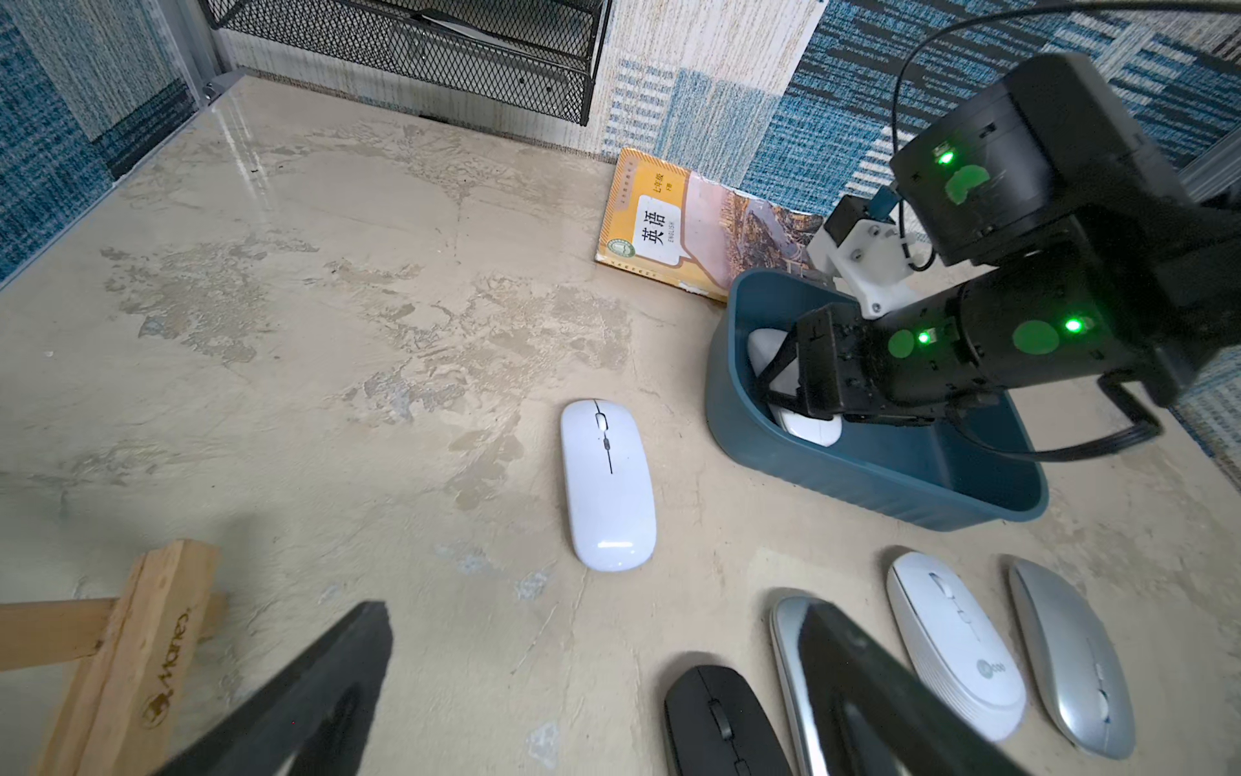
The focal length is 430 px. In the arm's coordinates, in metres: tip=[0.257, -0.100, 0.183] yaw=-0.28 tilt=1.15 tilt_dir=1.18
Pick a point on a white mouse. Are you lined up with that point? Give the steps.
White mouse: pixel (601, 443)
Going straight down, the gripper lands at: (519, 691)
Offset right in the picture ≈ 0.036 m
Offset up in the picture ≈ 0.125 m
Picture right, in the arm's axes = (cos(yaw), sin(yaw)) = (cos(-0.28), sin(-0.28)) = (0.961, -0.276)
Picture up, in the arm's axes = (-sin(yaw), cos(yaw)) = (0.276, 0.961)
Move = offset right × picture right + offset up × picture up = 0.036 × (0.961, -0.276) + 0.125 × (0.276, 0.961) = (0.069, 0.110) m
Target = tip + move = (0.257, -0.100) + (0.069, 0.110) = (0.326, 0.010) m
Length of the move = √(0.069² + 0.110²) = 0.130 m
Lined up (within 0.02 m)? 0.130 ≥ 0.02, so no
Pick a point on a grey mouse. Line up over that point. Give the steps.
Grey mouse: pixel (1079, 677)
Going straight down, the gripper lands at: (519, 691)
Offset right in the picture ≈ 0.369 m
Offset up in the picture ≈ 0.012 m
Picture right, in the arm's axes = (cos(yaw), sin(yaw)) = (cos(-0.28), sin(-0.28)) = (0.961, -0.276)
Picture up, in the arm's axes = (-sin(yaw), cos(yaw)) = (0.276, 0.961)
Move = offset right × picture right + offset up × picture up = 0.369 × (0.961, -0.276) + 0.012 × (0.276, 0.961) = (0.358, -0.090) m
Target = tip + move = (0.257, -0.100) + (0.358, -0.090) = (0.615, -0.190) m
Length of the move = √(0.358² + (-0.090)²) = 0.369 m
Lined up before the move (within 0.02 m)? 0.369 ≥ 0.02, so no
